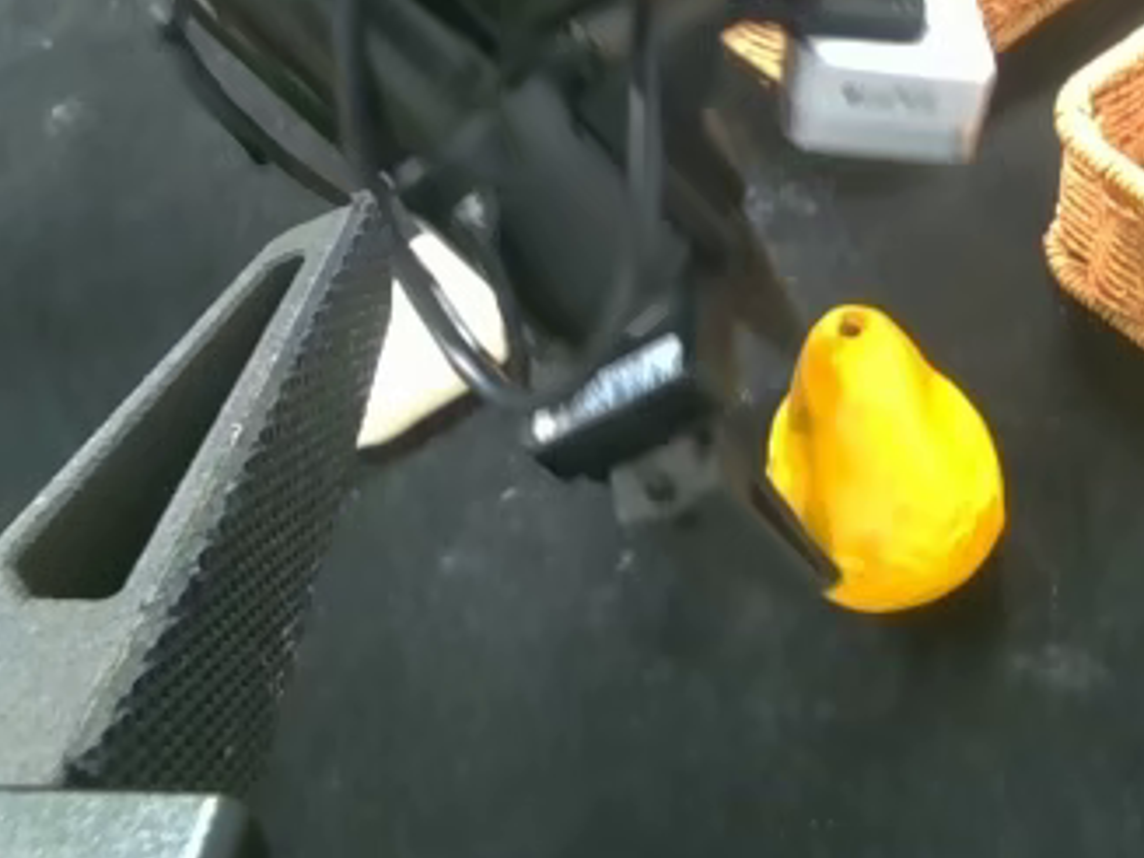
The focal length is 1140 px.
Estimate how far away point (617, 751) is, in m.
0.32
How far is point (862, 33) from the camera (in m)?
0.24
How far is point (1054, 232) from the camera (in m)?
0.39
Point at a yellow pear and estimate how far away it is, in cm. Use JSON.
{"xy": [883, 467], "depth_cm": 30.0}
